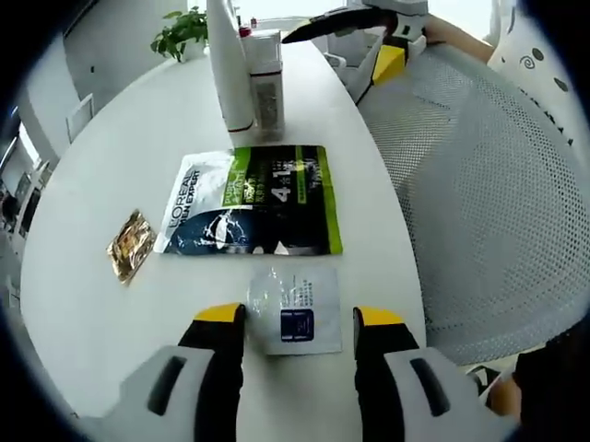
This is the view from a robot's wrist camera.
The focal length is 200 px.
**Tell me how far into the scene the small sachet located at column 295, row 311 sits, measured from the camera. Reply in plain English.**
The camera is 0.121 metres from the small sachet located at column 295, row 311.

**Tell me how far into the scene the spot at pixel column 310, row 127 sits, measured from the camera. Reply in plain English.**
The camera is 0.220 metres from the spot at pixel column 310, row 127.

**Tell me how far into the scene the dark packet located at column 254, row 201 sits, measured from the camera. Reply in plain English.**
The camera is 0.159 metres from the dark packet located at column 254, row 201.

